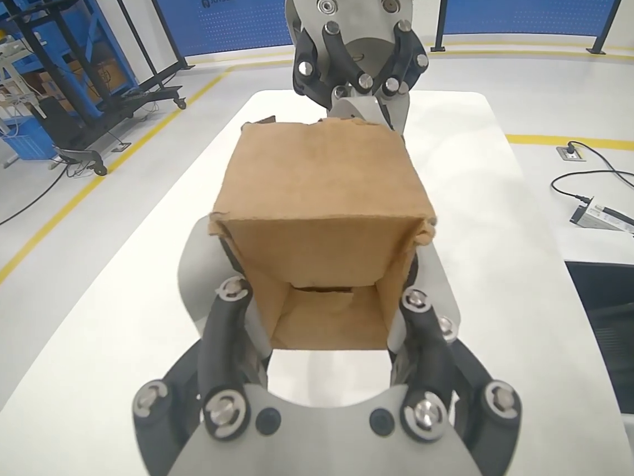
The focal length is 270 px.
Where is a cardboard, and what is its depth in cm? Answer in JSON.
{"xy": [323, 211], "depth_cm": 7.8}
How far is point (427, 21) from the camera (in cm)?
242.8
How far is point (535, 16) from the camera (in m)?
2.206
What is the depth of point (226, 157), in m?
0.521
